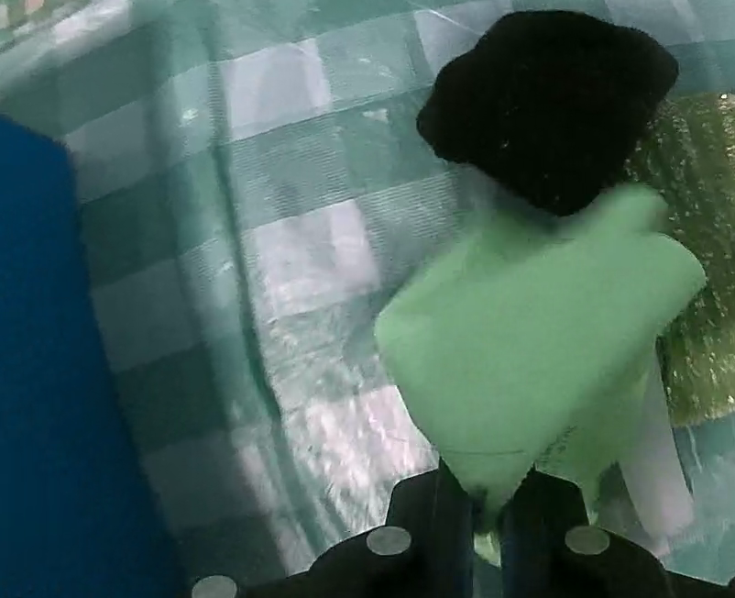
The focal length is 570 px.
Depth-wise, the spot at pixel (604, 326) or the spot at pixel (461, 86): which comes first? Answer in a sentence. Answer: The spot at pixel (604, 326) is nearer.
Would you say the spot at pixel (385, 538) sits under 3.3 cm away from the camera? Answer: no
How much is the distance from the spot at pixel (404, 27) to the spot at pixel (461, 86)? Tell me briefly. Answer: Around 5 cm.
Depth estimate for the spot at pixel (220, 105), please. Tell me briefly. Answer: 18 cm.
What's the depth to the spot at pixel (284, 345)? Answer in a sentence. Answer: I'd estimate 18 cm.
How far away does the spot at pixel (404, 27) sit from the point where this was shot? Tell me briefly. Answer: About 17 cm from the camera.
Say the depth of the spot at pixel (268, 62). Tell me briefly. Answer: Around 18 cm.
